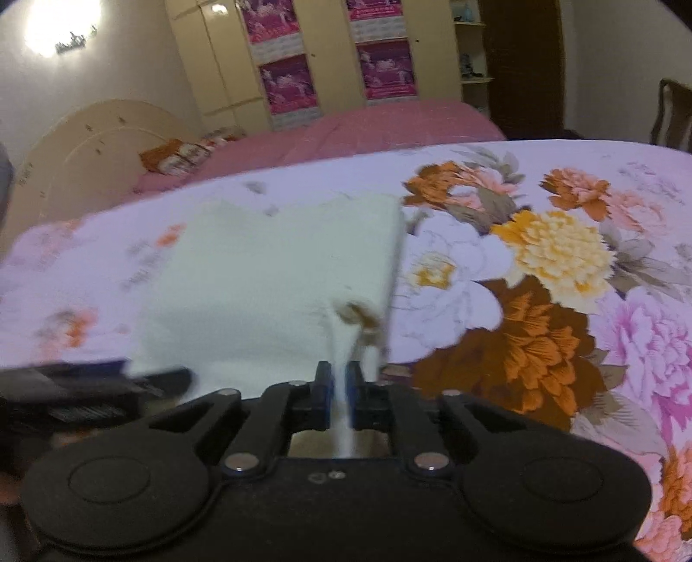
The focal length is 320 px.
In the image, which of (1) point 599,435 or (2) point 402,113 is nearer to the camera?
(1) point 599,435

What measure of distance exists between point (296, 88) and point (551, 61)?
7.536ft

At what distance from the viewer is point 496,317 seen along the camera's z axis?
0.193 m

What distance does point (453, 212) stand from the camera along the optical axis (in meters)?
0.285

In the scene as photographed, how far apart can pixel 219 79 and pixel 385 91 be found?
130.8 cm

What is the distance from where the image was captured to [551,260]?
0.705 ft

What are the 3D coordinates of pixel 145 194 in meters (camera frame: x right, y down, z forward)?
(-1.044, -0.546, 1.477)

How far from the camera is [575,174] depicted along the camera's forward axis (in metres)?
0.292

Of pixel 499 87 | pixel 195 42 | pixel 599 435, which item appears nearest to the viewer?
pixel 599 435

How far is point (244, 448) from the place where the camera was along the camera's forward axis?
6.1cm

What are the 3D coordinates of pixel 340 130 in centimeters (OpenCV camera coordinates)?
(1.0, -80.2, 144.7)

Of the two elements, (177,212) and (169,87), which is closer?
(177,212)

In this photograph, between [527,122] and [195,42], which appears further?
[527,122]

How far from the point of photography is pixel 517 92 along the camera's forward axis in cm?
215.3

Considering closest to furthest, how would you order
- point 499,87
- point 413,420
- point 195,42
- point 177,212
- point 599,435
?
point 413,420
point 599,435
point 177,212
point 195,42
point 499,87

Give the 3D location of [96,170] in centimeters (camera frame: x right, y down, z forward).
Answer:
(-128.2, -66.2, 127.0)

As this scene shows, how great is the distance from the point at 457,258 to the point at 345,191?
17.7 cm

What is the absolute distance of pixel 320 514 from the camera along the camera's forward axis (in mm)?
44

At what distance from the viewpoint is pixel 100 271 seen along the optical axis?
1.232ft

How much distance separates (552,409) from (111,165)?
6.607 feet

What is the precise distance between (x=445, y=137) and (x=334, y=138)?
1.640 ft

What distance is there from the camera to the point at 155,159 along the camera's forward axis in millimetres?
1643

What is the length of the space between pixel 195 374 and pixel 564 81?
3.462 metres
